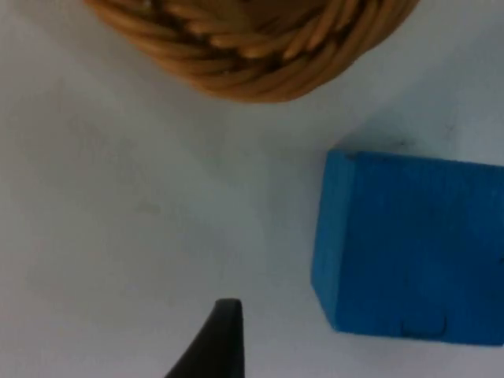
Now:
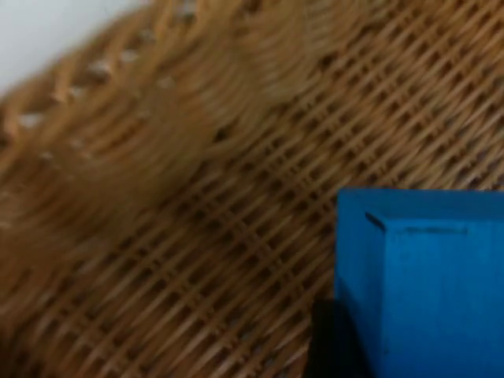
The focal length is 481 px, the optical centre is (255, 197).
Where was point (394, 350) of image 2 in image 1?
moved
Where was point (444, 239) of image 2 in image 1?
moved
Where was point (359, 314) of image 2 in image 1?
on the gripper
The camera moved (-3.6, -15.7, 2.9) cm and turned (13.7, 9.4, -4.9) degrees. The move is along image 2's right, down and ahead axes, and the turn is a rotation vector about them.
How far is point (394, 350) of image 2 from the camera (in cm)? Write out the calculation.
Same point in image 1: it moved, so can't triangulate
Estimated depth ≈ 8.0 cm
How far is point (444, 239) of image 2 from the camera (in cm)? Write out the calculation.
Same point in image 1: it moved, so can't triangulate
Estimated depth ≈ 7.9 cm
